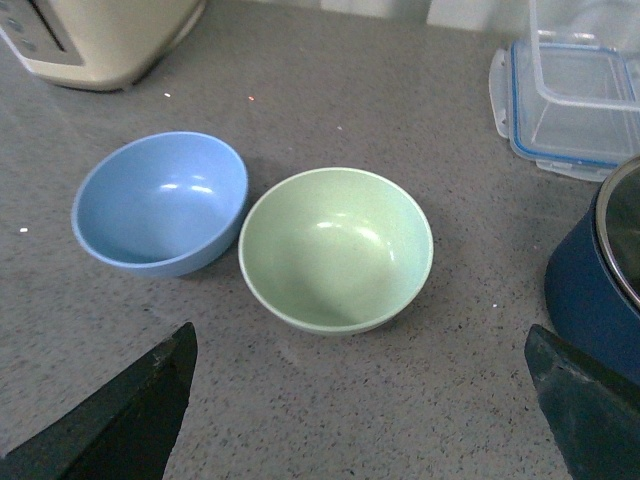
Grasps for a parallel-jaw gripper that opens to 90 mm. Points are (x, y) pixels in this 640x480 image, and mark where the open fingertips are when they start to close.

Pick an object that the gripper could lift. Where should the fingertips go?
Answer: [[382, 275], [421, 339]]

